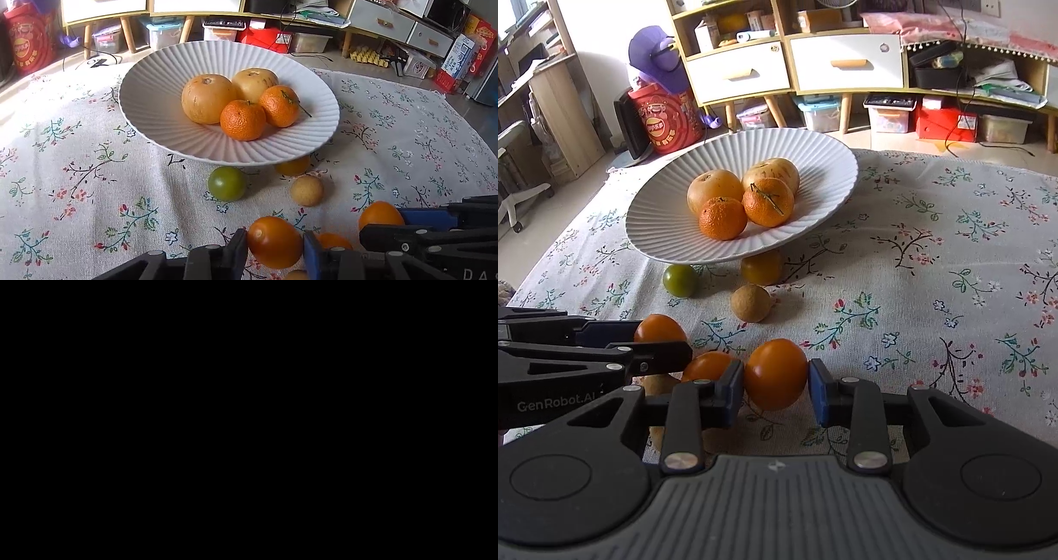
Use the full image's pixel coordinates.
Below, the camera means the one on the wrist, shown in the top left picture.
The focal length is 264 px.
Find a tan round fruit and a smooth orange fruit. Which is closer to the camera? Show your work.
Tan round fruit: at (306, 190), depth ~ 19.1 cm
Smooth orange fruit: at (275, 242), depth ~ 13.3 cm
Compare the depths: 13.3 < 19.1
Answer: smooth orange fruit
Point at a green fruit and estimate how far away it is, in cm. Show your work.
Location: (226, 183)
Opposite edges: (207, 184), (246, 184)
Apparent size = 246 - 207 = 39 px
Actual size ~ 2.7 cm
Depth = focal length * actual size / apparent size = 264 * 2.7 / 39 = 18.3 cm
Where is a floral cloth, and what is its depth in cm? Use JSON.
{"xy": [88, 181], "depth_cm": 16.2}
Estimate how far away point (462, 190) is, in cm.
26.7
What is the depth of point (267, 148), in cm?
19.7
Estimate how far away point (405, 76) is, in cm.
140.2
